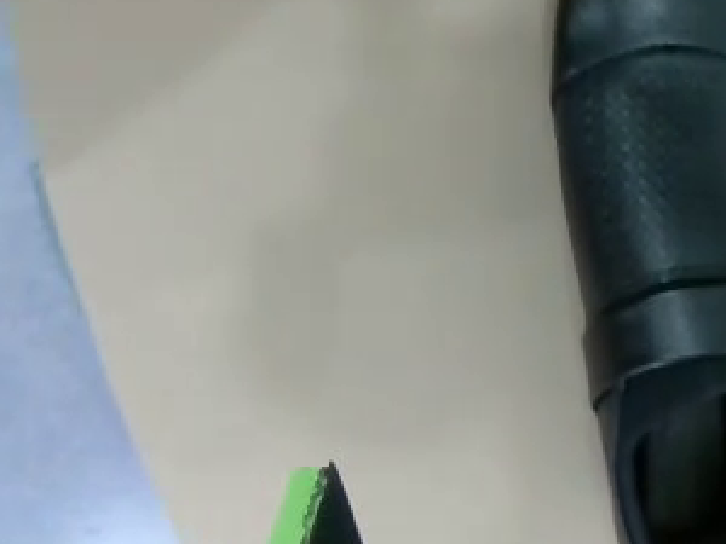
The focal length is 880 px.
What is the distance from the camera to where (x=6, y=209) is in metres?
1.387

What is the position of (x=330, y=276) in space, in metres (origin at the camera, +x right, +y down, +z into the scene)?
(-0.013, 0.002, 0.349)

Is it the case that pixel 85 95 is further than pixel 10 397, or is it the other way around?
pixel 10 397

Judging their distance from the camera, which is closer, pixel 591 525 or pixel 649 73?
pixel 649 73

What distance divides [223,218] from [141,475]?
4.258 ft

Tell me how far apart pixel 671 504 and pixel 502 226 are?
0.403 feet

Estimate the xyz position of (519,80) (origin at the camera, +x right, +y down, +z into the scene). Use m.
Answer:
(0.056, -0.070, 0.312)

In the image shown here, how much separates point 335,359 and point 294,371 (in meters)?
0.019

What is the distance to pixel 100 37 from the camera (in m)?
0.329

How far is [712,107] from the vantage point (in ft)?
0.855

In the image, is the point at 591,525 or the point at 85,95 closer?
the point at 85,95

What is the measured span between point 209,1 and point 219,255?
100 mm

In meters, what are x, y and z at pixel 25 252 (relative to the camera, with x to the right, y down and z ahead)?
(-0.569, -0.021, 1.409)

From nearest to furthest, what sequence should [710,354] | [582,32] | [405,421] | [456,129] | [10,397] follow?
[710,354] < [582,32] < [456,129] < [405,421] < [10,397]

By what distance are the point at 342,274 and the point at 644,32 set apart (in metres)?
0.151

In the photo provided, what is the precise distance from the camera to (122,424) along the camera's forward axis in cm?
149.6

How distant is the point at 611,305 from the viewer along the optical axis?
26.2cm

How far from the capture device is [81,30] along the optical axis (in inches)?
12.96

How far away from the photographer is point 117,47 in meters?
0.330

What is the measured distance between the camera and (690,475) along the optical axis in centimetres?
26.8

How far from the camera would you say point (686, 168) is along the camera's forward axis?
25.8 centimetres

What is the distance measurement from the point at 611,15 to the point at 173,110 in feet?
0.559

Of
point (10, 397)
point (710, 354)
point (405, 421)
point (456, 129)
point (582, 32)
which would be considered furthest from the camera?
point (10, 397)
